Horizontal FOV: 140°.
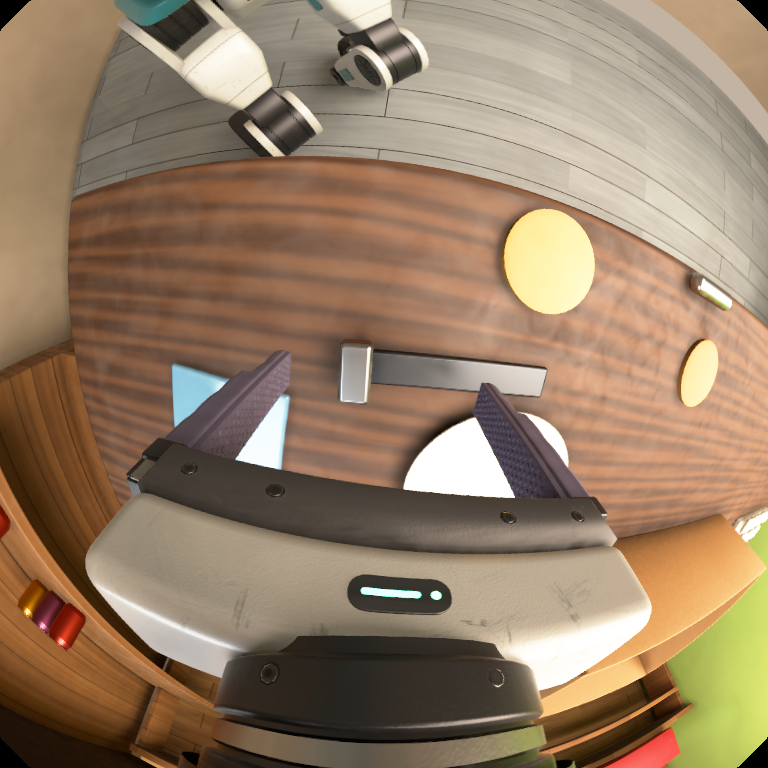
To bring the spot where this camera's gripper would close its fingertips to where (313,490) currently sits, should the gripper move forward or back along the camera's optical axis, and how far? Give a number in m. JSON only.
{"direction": "back", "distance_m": 0.137}

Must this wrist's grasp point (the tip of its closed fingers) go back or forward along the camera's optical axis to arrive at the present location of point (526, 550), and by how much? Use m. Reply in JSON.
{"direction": "back", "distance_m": 0.146}

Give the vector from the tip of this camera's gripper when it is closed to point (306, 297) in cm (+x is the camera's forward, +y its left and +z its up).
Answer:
(3.7, 6.4, 7.0)

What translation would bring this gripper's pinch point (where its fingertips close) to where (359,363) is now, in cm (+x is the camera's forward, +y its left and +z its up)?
(2.5, 1.9, 1.5)

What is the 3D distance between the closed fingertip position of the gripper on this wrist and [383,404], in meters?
0.07

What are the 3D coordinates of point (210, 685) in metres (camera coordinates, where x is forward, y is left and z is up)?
(0.896, 0.891, -1.548)

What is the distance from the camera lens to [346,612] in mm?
43

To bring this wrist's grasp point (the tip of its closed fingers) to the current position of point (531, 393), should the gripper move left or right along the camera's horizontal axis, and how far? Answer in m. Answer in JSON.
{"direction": "right", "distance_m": 0.133}

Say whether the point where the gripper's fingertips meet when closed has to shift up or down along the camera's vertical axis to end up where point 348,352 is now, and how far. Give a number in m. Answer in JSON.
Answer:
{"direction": "up", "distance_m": 0.023}

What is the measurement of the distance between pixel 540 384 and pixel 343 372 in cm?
17.5

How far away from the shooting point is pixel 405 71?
387 mm

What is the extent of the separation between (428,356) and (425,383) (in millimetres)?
23

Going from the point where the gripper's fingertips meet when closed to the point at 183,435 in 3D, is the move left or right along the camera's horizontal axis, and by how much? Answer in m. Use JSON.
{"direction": "left", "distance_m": 0.072}

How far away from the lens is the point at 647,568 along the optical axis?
293mm

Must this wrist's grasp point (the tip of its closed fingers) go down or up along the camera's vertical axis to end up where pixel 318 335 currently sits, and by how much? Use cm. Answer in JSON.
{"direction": "up", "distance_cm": 4.0}

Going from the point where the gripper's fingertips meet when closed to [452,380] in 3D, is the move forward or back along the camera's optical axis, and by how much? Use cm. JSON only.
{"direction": "forward", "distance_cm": 5.3}

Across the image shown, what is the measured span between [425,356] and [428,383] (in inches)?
0.93

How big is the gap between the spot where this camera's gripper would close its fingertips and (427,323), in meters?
0.07

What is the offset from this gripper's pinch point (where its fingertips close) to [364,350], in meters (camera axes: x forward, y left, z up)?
(0.022, 0.015, 0.024)

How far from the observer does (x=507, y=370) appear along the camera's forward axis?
0.843 feet
